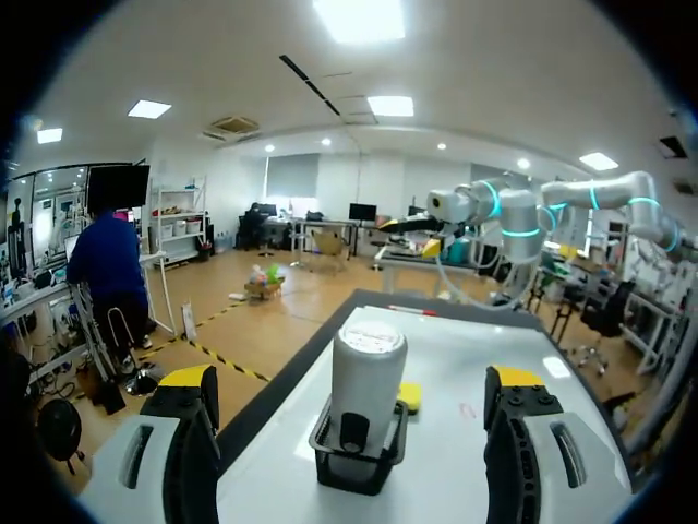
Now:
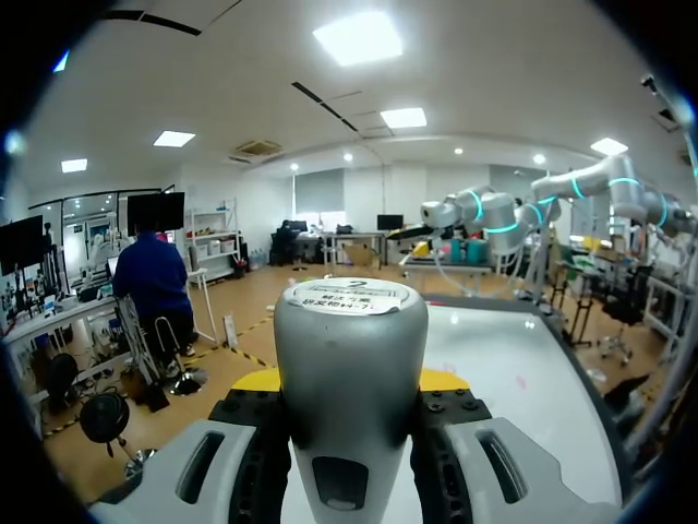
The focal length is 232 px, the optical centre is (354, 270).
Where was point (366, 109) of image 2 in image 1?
[354, 93]
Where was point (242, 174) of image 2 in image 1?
[215, 151]
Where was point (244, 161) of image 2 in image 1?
[219, 137]
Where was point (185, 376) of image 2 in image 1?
[141, 373]
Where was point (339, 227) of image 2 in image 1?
[309, 213]
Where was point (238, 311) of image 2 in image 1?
[198, 299]
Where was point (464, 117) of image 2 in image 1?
[453, 112]
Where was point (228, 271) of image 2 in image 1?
[192, 253]
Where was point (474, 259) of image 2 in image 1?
[457, 259]
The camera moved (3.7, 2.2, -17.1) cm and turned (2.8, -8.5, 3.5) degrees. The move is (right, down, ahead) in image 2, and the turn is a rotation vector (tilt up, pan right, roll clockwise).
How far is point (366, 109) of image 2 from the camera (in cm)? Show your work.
In image 1: (354, 93)
Lens distortion: too large to triangulate
Estimated depth: about 262.1 cm
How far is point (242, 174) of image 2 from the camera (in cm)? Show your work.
In image 1: (215, 151)
Lens distortion: too large to triangulate
Estimated depth: about 464.9 cm
